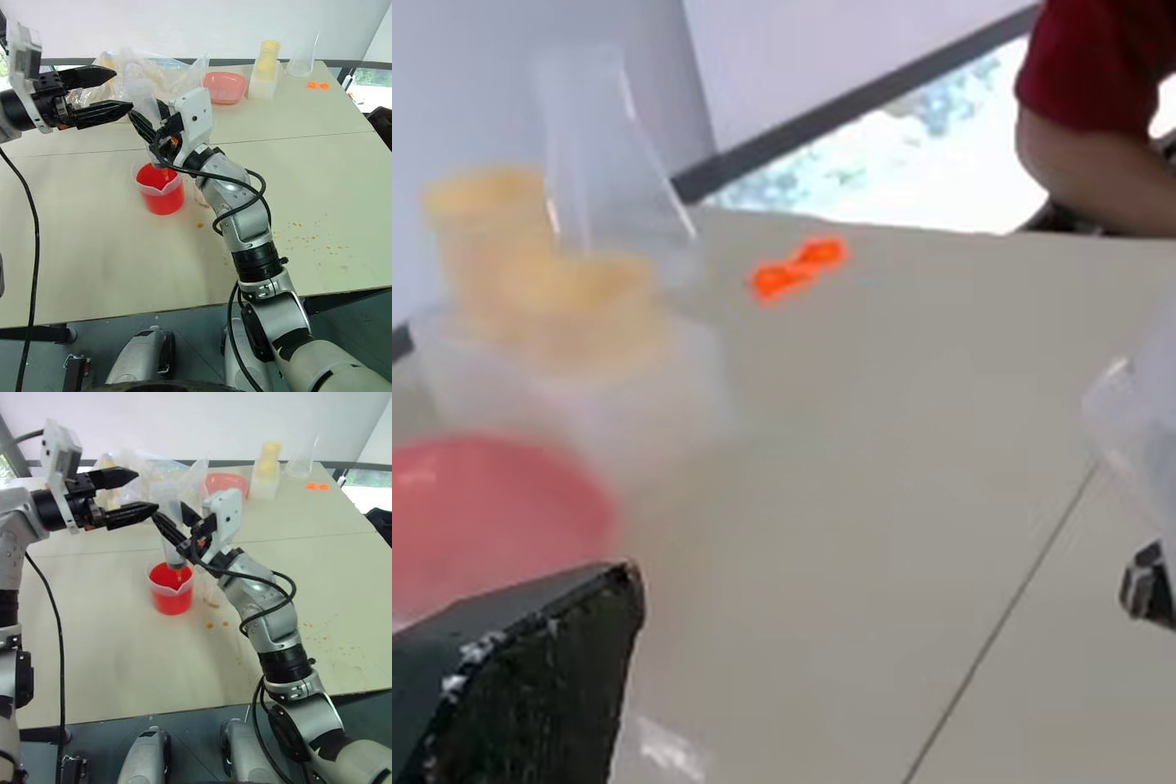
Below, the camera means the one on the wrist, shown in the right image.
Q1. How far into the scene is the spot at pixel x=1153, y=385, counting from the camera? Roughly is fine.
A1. 124 mm

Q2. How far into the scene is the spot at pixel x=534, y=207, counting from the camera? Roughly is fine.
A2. 594 mm

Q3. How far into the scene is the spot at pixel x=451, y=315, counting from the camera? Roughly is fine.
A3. 594 mm

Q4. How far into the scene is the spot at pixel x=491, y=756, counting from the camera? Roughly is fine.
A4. 75 mm

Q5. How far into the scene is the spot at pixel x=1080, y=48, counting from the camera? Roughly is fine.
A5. 1009 mm

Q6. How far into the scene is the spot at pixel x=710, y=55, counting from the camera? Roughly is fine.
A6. 1079 mm

